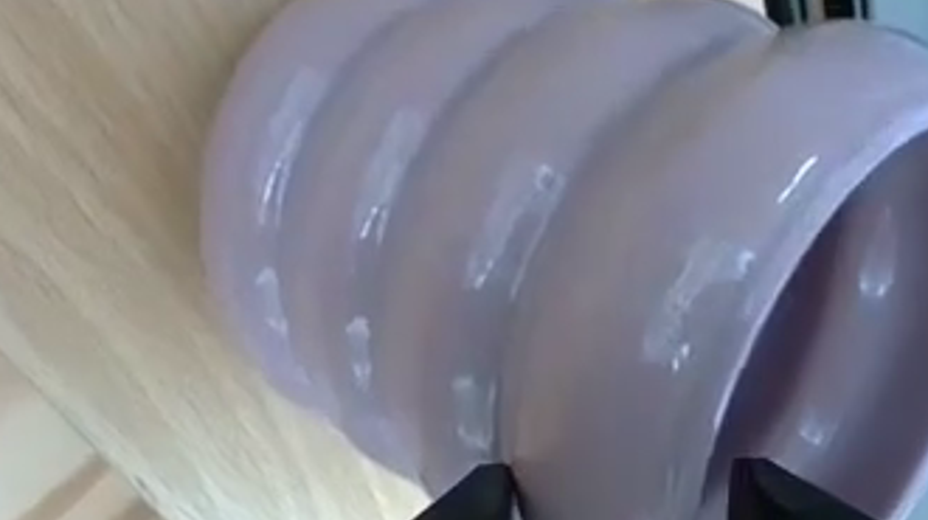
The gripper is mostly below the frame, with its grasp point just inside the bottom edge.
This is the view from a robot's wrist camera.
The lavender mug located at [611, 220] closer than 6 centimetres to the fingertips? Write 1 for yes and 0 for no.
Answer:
1
